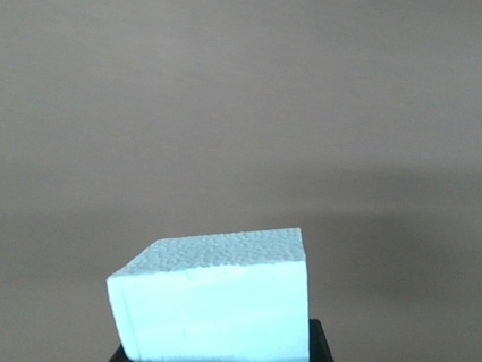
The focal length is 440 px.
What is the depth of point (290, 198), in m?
0.369
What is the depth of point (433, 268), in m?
0.376
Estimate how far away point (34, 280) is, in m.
0.398
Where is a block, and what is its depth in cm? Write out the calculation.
Pixel: (211, 308)
Edges: (128, 357), (308, 342)
Size in pixels = sqrt((308 - 128)^2 + (357 - 342)^2) = 181 px
Physical size ≈ 5.4 cm
Distance from the camera = focal length * physical size / size in pixels = 440 * 5.4 / 181 = 13.1 cm
